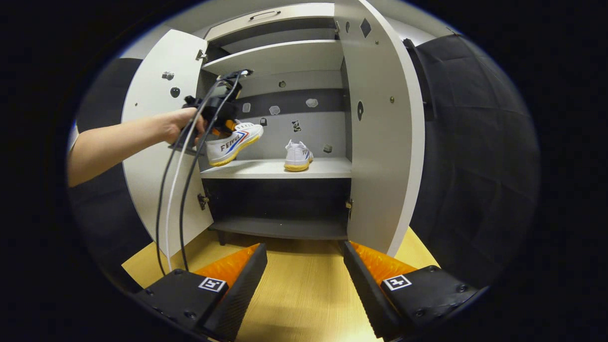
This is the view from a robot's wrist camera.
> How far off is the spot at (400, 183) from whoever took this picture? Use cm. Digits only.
13.2
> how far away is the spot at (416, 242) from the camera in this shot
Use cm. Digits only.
46.3
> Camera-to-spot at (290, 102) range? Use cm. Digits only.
60.1
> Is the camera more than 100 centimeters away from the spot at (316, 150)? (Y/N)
N
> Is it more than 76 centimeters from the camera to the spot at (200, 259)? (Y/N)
N
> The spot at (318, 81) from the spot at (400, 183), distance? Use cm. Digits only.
61.4
